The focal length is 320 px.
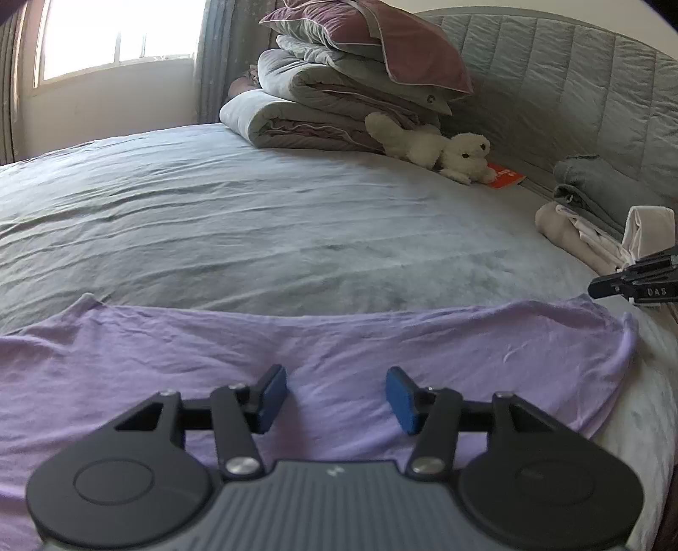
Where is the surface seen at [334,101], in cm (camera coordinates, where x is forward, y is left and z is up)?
(65.5, 0.1, 47.1)

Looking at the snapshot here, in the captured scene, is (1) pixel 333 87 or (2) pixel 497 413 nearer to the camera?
(2) pixel 497 413

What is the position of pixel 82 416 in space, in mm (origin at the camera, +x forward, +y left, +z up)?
(104, 116, -54)

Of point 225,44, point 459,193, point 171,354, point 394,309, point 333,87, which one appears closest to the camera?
point 171,354

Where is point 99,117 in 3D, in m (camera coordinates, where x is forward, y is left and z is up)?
(1.442, 1.605, 1.235)

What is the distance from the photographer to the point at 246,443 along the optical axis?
0.219 feet

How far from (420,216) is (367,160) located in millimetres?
295

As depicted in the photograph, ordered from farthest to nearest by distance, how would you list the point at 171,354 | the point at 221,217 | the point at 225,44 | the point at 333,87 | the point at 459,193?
the point at 225,44 > the point at 333,87 > the point at 459,193 > the point at 221,217 > the point at 171,354

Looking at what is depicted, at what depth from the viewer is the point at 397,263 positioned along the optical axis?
269 millimetres

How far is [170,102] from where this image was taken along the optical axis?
167.1cm

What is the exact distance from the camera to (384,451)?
0.123 metres

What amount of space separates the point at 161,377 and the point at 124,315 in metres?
0.062

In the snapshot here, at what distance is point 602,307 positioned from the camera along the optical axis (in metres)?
0.254

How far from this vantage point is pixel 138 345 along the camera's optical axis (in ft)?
0.488

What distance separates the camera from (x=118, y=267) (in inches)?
8.43

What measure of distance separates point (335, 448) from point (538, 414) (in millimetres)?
82

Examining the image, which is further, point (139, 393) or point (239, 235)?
point (239, 235)

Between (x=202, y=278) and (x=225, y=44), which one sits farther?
(x=225, y=44)

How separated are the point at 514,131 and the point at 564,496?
3.087 ft

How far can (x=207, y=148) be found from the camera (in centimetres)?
65.5

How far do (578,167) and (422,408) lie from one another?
500mm

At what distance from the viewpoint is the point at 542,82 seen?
584 millimetres

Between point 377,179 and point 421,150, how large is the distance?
21.0cm
